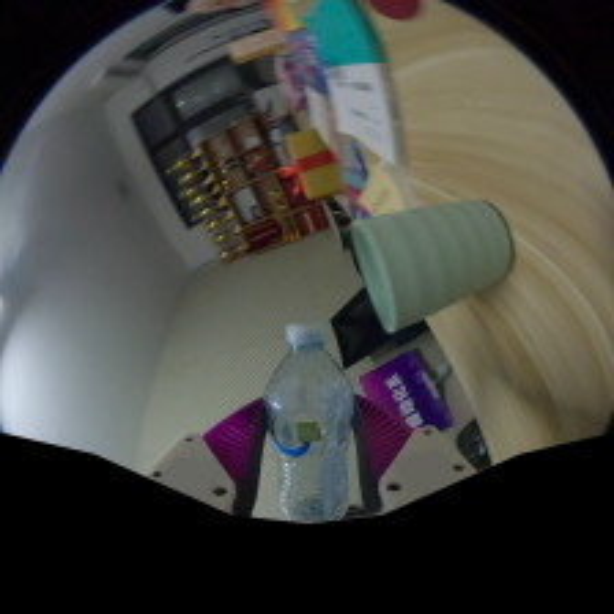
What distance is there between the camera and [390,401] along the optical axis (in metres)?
1.314

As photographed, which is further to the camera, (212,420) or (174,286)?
(174,286)

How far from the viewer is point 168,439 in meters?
1.581

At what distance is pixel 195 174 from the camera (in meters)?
2.533

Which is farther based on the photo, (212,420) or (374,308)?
(212,420)

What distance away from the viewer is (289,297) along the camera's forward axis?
2404 mm

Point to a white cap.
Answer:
(302, 341)

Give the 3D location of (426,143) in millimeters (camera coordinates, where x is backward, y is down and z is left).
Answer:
(-174, -160, -117)

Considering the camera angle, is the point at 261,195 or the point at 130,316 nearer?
the point at 130,316

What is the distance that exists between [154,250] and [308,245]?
2.190m

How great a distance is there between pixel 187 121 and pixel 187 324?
2747 mm

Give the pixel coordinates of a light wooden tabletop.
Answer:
(522,165)

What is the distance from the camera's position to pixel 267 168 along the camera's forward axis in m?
2.610

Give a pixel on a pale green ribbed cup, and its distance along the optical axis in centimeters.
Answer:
(431, 256), 12.7 centimeters

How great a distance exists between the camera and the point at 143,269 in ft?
8.305

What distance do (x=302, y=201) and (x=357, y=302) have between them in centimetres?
190.1

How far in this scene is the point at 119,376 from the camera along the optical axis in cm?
172.2

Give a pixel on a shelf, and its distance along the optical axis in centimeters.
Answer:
[242, 179], 268.8 centimeters

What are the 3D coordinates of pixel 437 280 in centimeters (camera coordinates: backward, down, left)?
(-13.0, -1.5, -7.8)

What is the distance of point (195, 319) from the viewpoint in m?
2.678

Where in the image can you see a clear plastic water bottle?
(311,418)

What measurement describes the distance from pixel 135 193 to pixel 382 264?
3.837 meters
